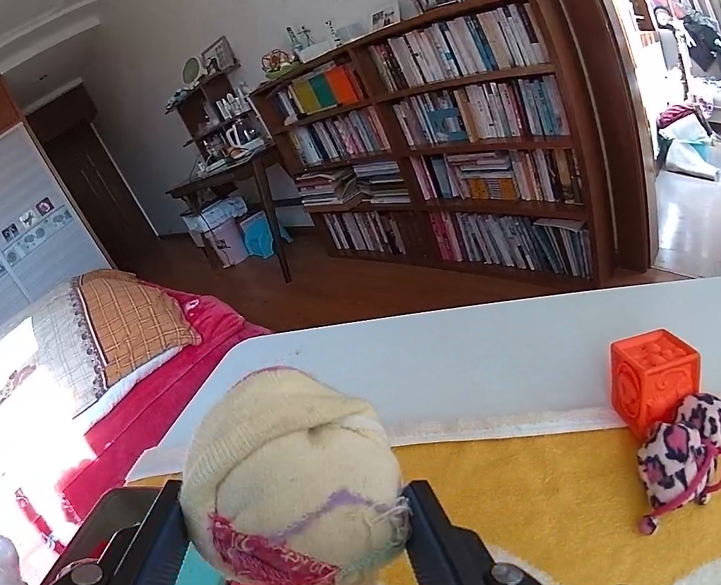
Is the separation between the surface at (x=556, y=118) and the camera under 1.9 metres? (yes/no)
yes
Judge whether the surface at (x=123, y=163) lies more than 2 metres away from the camera. (yes/no)
yes
Assess if the surface at (x=81, y=70) is at a larger distance from the camera than the surface at (x=257, y=210). (yes/no)
yes
Is the surface at (x=511, y=178) less than 3.3 metres away from where the picture was taken? (yes/no)
yes
Which has the larger depth value, the surface at (x=310, y=37) or the surface at (x=442, y=450)?
the surface at (x=310, y=37)
